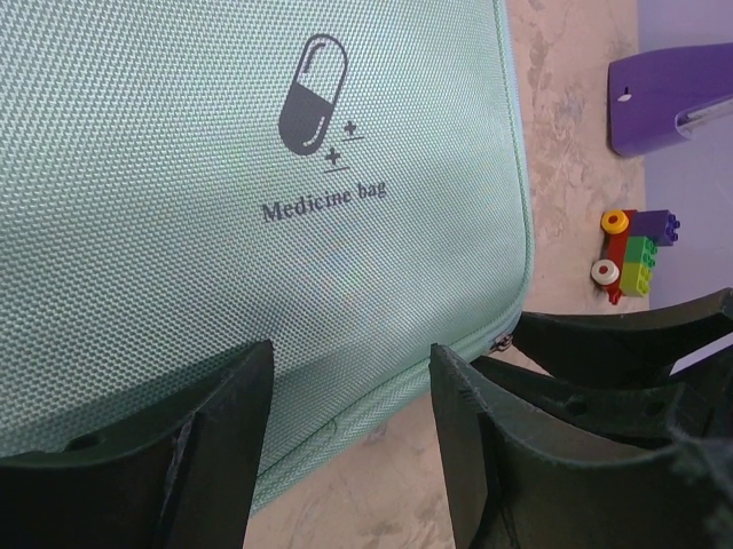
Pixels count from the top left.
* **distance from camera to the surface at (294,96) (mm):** 143
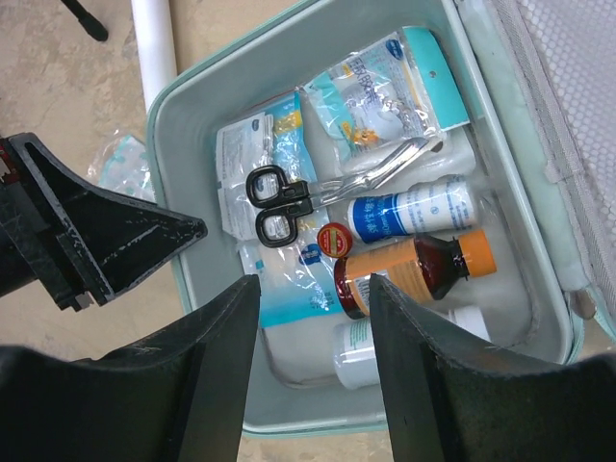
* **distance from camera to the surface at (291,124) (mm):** 290
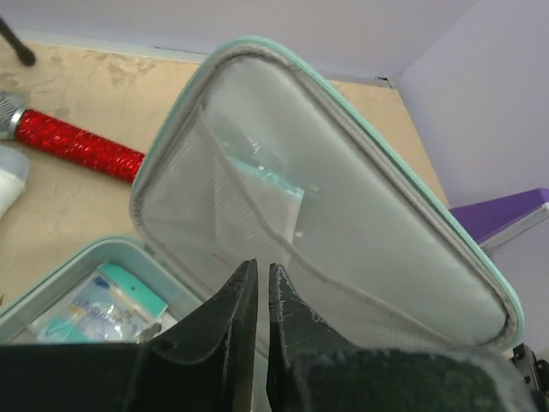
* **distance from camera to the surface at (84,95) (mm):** 475
